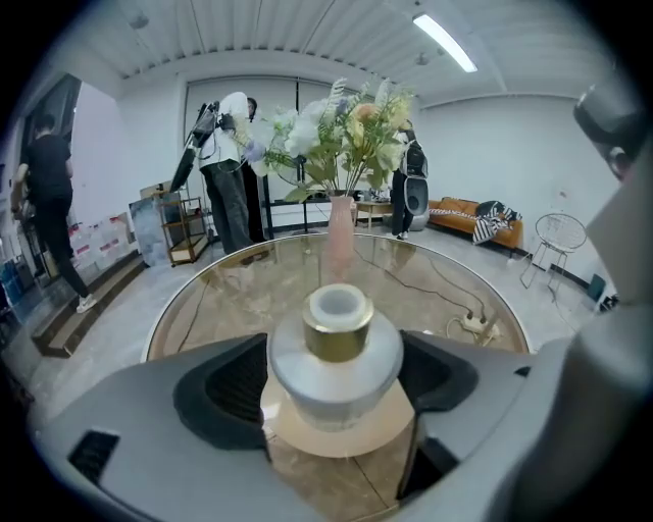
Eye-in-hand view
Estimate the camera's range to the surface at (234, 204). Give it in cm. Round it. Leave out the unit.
107
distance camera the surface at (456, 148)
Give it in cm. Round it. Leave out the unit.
201
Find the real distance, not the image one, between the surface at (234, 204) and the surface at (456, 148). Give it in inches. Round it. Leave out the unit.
144
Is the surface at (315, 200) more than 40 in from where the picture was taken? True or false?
True
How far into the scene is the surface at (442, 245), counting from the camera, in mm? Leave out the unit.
1741
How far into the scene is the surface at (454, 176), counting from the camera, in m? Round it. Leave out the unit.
2.25
